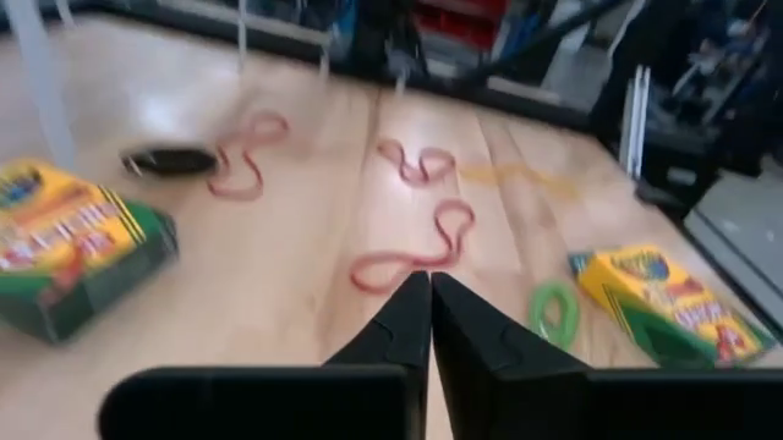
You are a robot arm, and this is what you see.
What is the up/down distance the TCP must travel in the tool frame to align with the yellow-and-green crayon box near [689, 330] in meters?
0.086 m down
What distance along the pointing axis separates the jaws from the yellow-and-green crayon box near [689, 330] in meters?
0.105 m
Right or left: which way to slide the gripper toward the yellow-and-green crayon box near [689, 330]?
right
